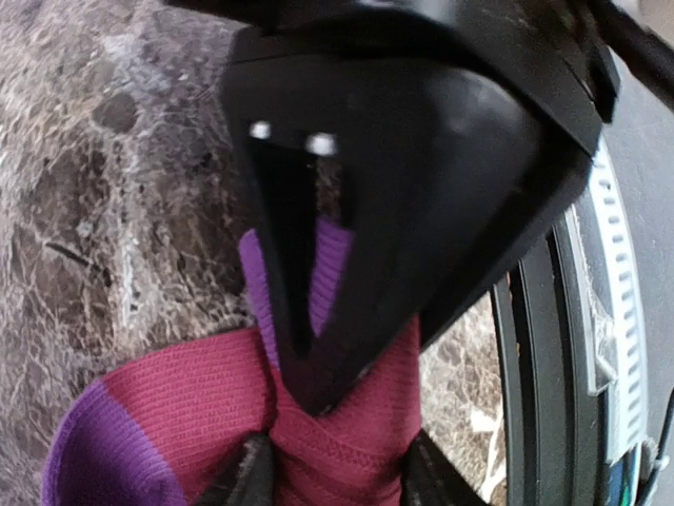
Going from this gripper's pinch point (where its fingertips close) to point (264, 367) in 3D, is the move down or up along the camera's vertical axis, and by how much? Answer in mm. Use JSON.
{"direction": "up", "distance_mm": 22}

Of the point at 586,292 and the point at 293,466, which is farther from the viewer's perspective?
the point at 586,292

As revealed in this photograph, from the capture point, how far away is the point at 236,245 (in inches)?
4.17

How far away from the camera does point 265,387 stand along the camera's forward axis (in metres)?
0.095

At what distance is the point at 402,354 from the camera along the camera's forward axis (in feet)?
0.234

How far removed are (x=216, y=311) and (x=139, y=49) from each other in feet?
0.328

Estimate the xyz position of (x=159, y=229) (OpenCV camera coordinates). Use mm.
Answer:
(-50, -8, 100)

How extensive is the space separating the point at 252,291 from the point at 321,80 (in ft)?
0.201

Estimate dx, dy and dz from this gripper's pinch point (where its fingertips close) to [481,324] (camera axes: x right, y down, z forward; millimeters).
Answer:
(55, -28, 34)

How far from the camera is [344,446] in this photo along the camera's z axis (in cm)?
7.7

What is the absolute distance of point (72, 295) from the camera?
0.290 feet

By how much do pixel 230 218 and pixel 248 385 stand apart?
0.161 ft

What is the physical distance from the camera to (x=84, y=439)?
71mm

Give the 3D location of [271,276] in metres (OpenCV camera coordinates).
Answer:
(-0.013, 0.005, 0.081)

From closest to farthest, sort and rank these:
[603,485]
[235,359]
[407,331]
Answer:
[407,331], [235,359], [603,485]

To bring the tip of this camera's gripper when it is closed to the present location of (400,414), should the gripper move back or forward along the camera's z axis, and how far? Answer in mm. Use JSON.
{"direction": "back", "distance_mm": 17}

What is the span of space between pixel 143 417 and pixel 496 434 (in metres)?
0.125

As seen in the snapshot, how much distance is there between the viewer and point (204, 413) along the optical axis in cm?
8.8

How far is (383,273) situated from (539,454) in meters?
0.140

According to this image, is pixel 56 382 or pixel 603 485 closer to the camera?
pixel 56 382

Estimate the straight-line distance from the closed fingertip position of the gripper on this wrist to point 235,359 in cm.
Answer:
3.8

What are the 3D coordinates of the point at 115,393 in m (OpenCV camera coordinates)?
(-0.056, 0.037, 0.079)

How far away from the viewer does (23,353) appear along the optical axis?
0.080m

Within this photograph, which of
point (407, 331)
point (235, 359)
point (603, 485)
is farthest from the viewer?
point (603, 485)

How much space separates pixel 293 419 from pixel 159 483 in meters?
0.047

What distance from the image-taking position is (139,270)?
9.6 cm
